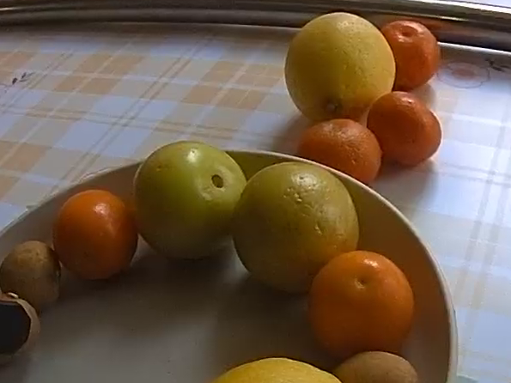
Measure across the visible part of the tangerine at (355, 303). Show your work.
Actual size ≈ 3.5 cm
Edges: (308, 308), (414, 298)
Size in the image = √((414 − 308)² + (308 − 298)²) = 106 px
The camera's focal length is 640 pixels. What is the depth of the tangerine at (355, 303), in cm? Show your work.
Distance = focal length × actual size / size in the image = 640 × 3.5 / 106 = 21.1 cm
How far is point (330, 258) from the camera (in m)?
0.221
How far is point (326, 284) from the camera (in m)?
0.209
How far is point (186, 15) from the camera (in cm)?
42.5
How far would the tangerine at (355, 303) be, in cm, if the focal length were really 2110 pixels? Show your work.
Distance = focal length × actual size / size in the image = 2110 × 3.5 / 106 = 69.7 cm
